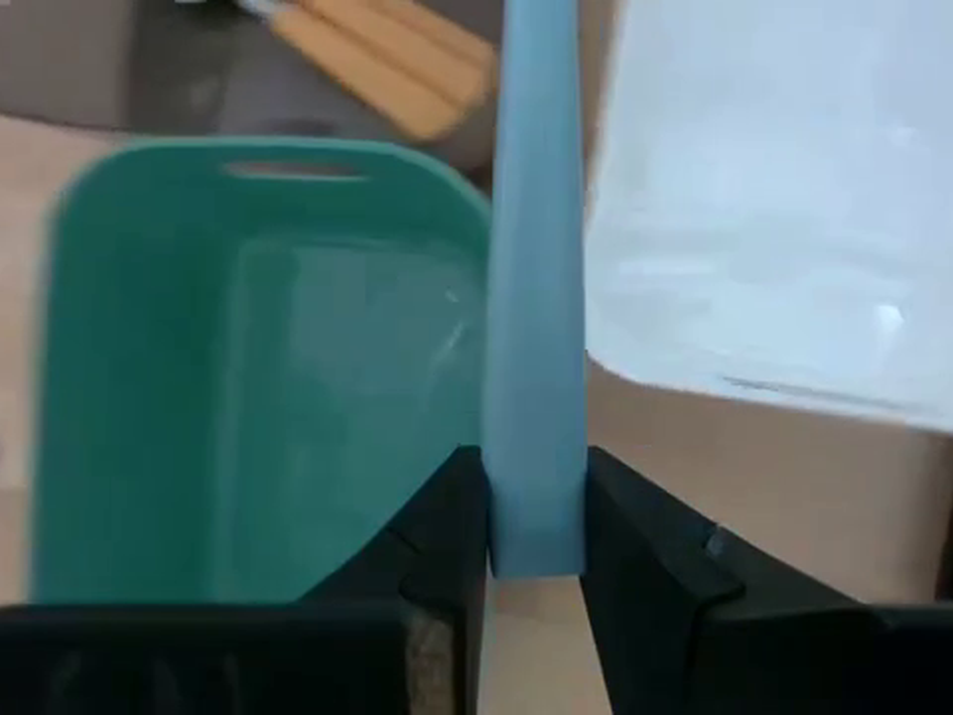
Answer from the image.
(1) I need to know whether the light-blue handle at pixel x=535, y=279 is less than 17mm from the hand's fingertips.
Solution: No
